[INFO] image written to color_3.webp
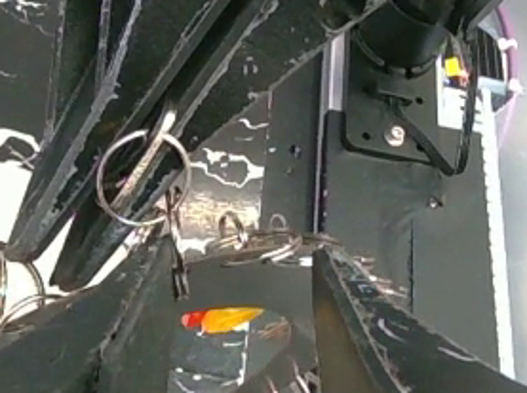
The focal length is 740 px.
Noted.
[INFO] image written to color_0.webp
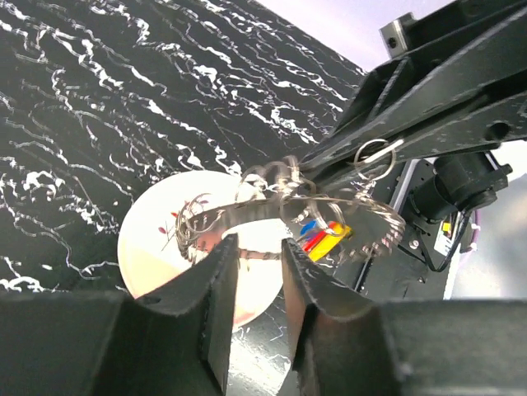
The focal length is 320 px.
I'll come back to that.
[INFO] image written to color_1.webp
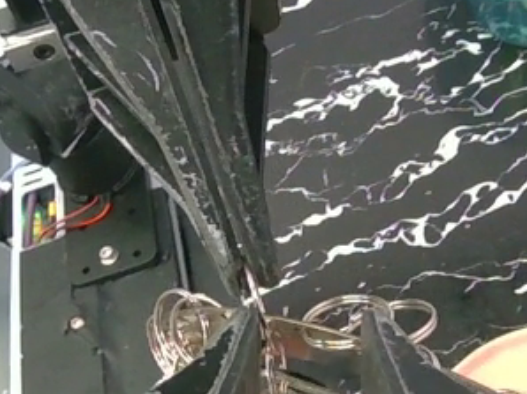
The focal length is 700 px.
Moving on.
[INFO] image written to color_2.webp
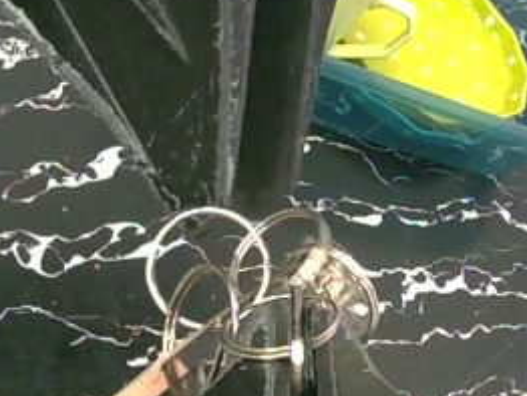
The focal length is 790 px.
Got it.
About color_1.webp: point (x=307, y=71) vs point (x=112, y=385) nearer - point (x=112, y=385)
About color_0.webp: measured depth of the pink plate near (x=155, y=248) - 38.5 centimetres
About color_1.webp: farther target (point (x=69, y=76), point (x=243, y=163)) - point (x=69, y=76)
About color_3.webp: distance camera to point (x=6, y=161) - 45.3 centimetres
